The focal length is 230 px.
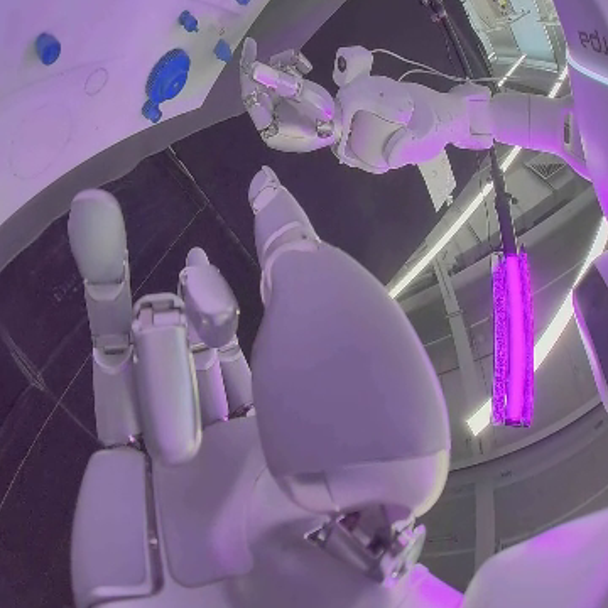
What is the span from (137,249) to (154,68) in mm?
685

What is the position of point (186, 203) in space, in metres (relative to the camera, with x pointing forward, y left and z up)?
(0.887, 0.523, 0.362)

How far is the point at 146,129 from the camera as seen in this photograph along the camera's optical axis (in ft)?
0.76

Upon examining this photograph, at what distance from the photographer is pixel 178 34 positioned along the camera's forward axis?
0.468 ft

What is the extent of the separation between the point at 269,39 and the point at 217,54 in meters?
0.18

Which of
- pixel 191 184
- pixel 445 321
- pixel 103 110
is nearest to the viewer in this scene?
pixel 103 110

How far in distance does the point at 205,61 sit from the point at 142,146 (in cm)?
14.3

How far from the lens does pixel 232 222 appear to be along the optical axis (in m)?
1.04

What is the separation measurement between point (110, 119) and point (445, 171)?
4.643 feet

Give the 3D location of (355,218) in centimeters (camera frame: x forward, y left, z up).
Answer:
(112.8, -27.1, 34.6)

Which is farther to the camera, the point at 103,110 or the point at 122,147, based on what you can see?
the point at 122,147

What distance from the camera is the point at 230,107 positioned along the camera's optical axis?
486mm

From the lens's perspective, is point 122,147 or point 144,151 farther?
point 144,151

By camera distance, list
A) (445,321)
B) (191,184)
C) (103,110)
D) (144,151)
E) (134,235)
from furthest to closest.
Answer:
(445,321) > (191,184) > (134,235) > (144,151) > (103,110)

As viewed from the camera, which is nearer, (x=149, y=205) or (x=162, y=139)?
(x=162, y=139)

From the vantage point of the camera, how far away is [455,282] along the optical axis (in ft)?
8.41

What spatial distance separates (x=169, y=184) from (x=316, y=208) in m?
0.70

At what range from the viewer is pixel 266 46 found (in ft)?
1.12

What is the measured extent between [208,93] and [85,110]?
278 mm

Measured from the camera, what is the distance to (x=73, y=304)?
44.6 cm

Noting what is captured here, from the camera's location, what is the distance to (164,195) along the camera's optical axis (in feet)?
2.58

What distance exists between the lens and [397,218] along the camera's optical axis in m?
1.15

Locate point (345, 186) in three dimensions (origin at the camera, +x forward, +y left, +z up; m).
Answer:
(1.047, -0.212, 0.453)
